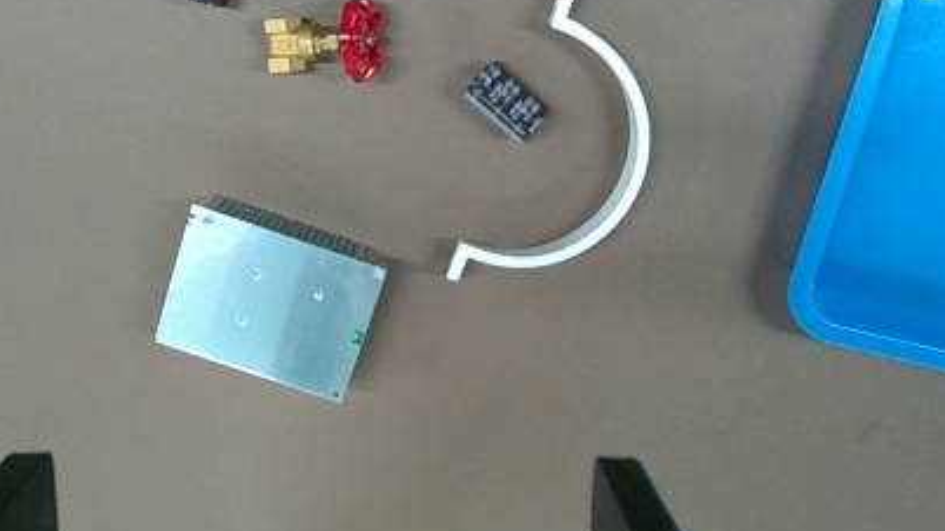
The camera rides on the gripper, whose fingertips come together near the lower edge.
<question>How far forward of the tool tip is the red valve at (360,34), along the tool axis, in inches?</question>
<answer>15.3 in in the pointing direction.</answer>
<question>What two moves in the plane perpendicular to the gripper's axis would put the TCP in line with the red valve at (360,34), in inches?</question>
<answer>Shift 0.1 in left and 4.1 in up.</answer>
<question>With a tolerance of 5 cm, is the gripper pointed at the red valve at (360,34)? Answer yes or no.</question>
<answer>No.</answer>
